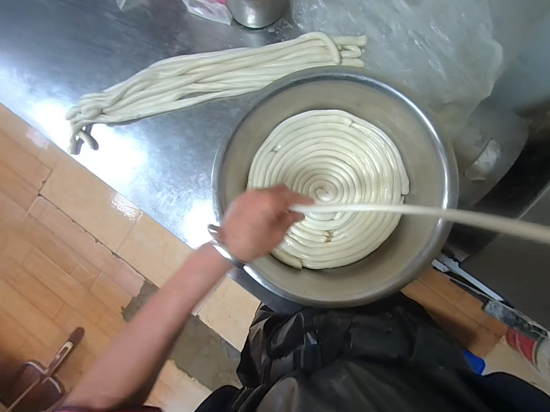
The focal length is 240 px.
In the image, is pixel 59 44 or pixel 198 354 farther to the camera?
pixel 198 354

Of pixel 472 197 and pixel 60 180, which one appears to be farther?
pixel 60 180

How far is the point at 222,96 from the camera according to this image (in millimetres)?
487

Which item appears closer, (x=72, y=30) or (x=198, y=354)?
(x=72, y=30)

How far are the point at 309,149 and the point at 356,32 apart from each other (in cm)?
24.5

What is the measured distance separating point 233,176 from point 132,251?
130.7cm

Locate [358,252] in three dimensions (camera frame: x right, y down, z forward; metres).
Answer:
(0.150, 0.083, 0.423)

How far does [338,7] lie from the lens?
16.77 inches

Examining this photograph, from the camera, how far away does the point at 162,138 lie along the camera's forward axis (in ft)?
1.65

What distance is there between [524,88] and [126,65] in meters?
1.04

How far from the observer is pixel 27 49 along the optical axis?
1.769ft

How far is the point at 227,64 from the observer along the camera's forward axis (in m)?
0.48

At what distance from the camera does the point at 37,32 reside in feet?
1.78

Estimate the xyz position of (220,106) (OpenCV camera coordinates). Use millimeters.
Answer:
(-112, -205, 488)

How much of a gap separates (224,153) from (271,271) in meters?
0.21

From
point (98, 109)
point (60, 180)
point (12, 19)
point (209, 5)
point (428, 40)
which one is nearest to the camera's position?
point (428, 40)

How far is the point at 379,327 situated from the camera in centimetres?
31.2

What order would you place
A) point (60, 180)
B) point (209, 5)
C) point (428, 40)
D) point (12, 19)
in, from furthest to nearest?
point (60, 180) > point (12, 19) > point (209, 5) > point (428, 40)

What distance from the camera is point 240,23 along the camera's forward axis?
0.48m

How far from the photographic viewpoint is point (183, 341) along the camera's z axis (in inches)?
55.37

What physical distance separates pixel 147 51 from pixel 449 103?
2.043 feet

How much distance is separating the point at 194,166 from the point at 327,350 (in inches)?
16.03

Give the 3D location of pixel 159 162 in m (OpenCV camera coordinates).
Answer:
(-0.246, -0.091, 0.503)
